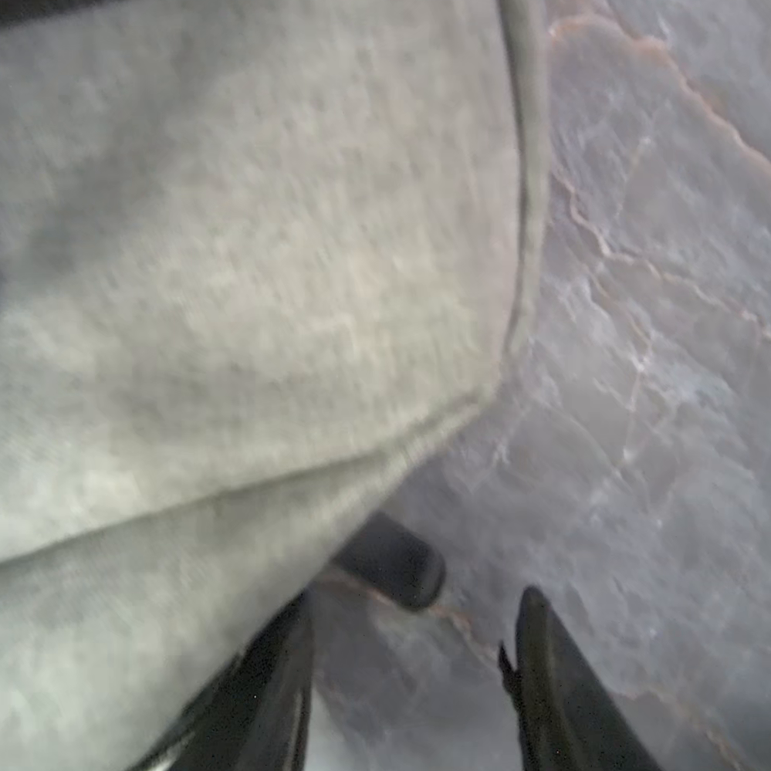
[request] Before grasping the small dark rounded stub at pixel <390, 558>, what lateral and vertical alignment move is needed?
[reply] Left 0.3 centimeters and up 0.8 centimeters.
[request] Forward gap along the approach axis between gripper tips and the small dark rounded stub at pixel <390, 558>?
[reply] 0.9 centimeters.
